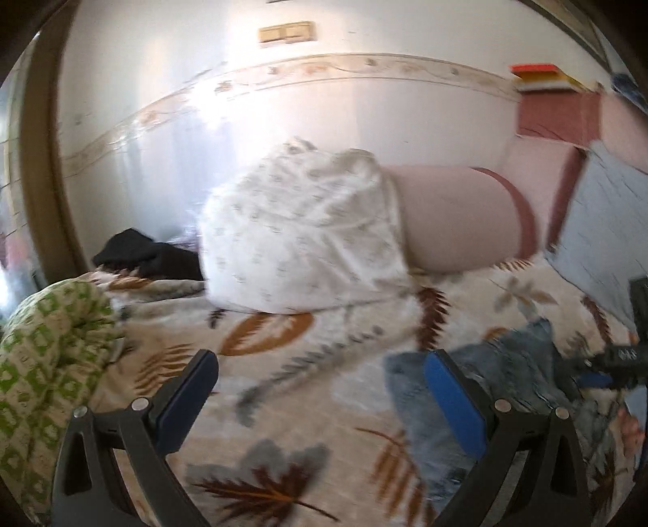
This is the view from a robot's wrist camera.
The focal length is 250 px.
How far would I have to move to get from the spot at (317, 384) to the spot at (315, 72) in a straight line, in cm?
78.6
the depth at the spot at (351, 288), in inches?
16.1
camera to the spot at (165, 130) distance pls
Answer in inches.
23.9
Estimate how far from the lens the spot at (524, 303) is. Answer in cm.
34.6
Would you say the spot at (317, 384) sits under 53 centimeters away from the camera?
yep
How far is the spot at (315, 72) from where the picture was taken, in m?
0.550
